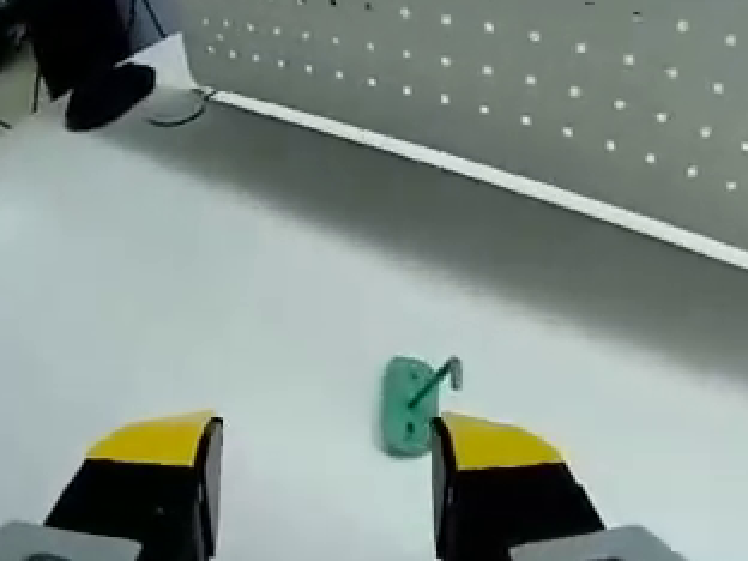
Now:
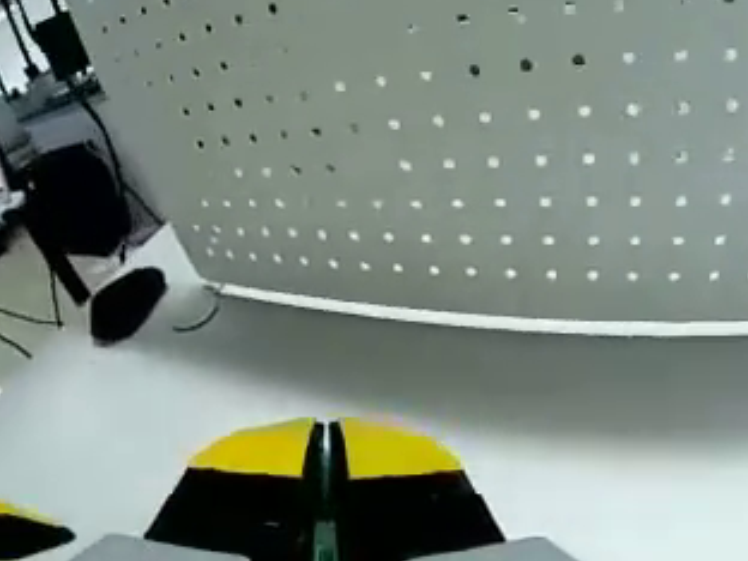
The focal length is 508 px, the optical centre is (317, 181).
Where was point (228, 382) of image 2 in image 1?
[198, 179]
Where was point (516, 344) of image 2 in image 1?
[512, 203]
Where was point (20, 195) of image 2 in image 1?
out of view
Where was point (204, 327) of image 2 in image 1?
[185, 125]
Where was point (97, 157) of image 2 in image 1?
out of view
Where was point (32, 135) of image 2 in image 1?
out of view
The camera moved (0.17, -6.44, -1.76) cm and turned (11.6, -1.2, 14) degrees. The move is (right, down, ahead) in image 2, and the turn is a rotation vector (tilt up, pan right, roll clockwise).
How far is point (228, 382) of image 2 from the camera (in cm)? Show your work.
Same point in image 1: (198, 179)
Lens distortion: too large to triangulate
Depth ≈ 35.9 cm
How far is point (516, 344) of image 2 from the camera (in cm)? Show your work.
Same point in image 1: (512, 203)
Lens distortion: too large to triangulate
Depth ≈ 30.2 cm
